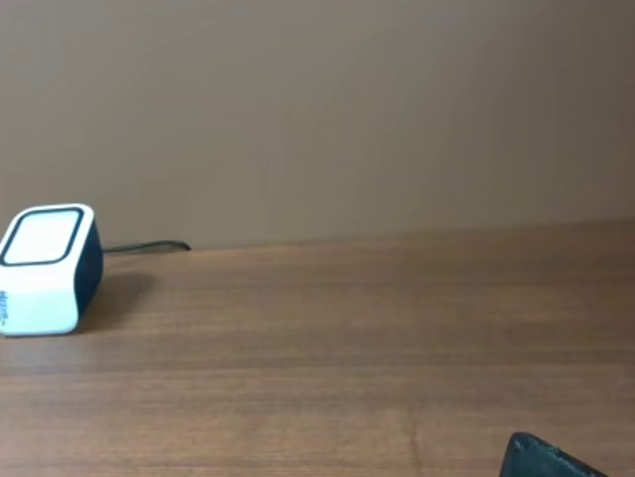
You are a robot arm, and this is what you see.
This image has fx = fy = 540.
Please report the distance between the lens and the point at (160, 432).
35.4 centimeters.
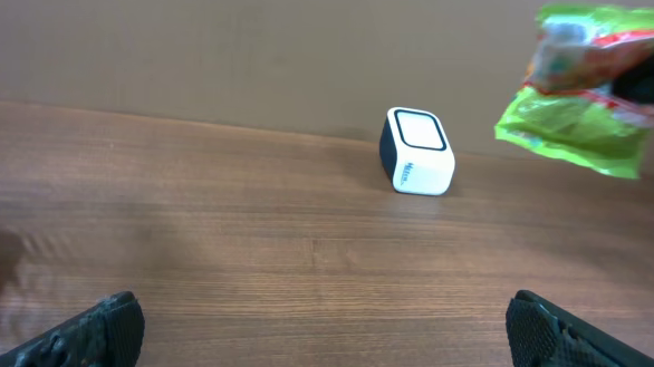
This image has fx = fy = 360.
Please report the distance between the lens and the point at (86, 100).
56.3 centimeters.
